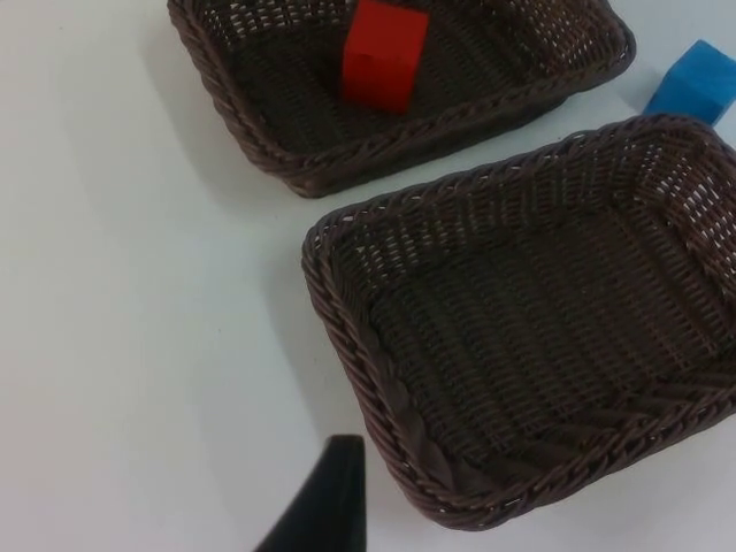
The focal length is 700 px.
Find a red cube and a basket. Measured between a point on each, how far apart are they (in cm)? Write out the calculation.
Red cube: pixel (384, 45), depth ≈ 47.4 cm
Basket: pixel (524, 311), depth ≈ 45.1 cm
Difference in the image plane ≈ 19.8 cm
Depth difference = 47.4 − 45.1 = 2.3 cm
Total distance = √(difference in the image plane² + depth difference²) = √(19.8² + 2.3²) = 19.9 cm
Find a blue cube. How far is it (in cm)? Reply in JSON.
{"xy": [696, 89], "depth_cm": 51.2}
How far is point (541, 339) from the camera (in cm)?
44.1
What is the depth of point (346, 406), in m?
0.421
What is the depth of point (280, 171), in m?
0.416
